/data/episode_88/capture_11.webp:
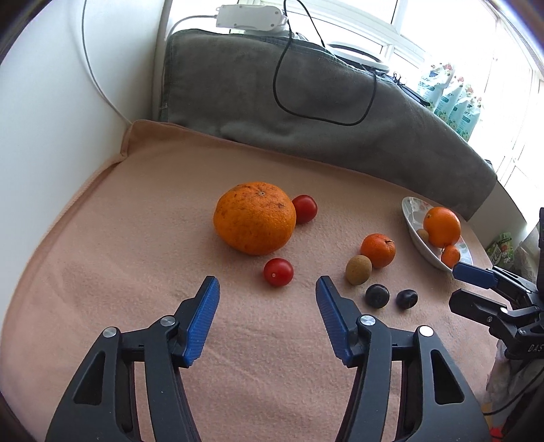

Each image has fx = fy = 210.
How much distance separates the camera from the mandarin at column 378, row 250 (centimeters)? 19.7 centimetres
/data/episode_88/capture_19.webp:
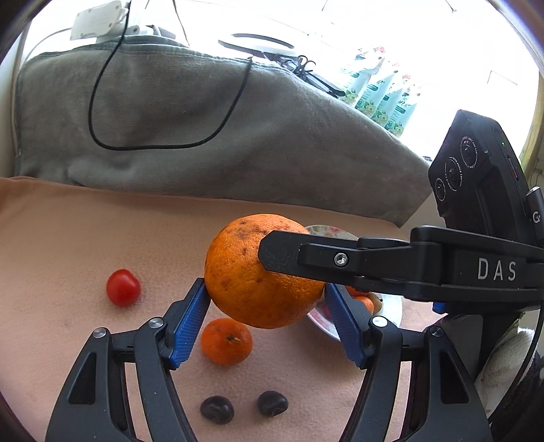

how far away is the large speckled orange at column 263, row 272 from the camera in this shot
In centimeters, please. 9.4 centimetres
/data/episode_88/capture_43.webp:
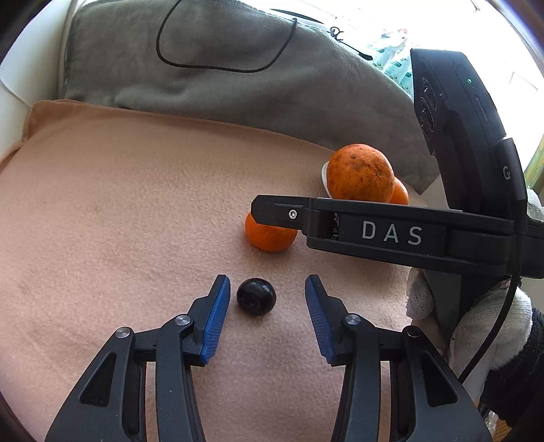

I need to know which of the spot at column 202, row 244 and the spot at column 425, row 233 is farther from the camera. The spot at column 202, row 244
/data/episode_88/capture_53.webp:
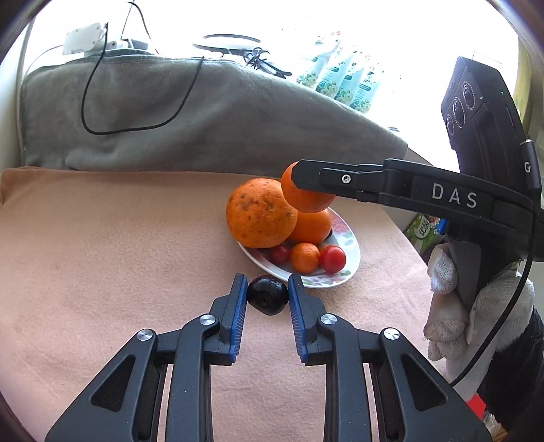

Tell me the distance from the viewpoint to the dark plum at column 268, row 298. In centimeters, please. 11.0 centimetres
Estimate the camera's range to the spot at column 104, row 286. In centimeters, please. 15.2 centimetres
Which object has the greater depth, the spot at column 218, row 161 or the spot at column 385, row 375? The spot at column 218, row 161
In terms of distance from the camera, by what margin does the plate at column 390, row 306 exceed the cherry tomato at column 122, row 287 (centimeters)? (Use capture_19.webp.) 9.1 centimetres
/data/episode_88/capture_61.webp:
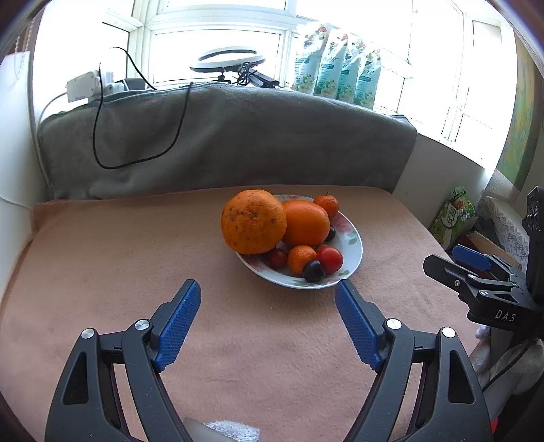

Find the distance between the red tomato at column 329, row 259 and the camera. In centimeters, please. 22.5 centimetres
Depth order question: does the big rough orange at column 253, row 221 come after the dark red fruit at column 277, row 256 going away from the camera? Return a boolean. False
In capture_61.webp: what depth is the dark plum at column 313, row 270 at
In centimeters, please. 21.5 centimetres
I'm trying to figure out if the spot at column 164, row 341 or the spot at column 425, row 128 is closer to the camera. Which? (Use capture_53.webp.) The spot at column 164, row 341
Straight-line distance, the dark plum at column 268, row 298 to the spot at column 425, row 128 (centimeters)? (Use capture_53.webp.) 200.7 centimetres
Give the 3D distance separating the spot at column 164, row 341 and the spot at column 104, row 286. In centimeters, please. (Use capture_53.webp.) 14.7 centimetres
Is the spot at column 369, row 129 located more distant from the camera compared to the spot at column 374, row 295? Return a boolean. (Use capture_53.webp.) True
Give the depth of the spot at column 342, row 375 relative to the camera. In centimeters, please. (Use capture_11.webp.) 11.9 centimetres
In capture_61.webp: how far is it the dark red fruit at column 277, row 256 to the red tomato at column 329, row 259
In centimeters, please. 6.3 centimetres
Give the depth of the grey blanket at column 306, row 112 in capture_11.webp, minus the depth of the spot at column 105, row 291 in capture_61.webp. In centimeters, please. 8.7 centimetres
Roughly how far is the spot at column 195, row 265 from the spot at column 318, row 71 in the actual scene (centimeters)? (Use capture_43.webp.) 27.1 centimetres
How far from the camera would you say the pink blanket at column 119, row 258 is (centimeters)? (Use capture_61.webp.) 23.3 centimetres
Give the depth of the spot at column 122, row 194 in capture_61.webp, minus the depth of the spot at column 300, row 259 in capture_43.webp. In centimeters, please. 13.2 centimetres
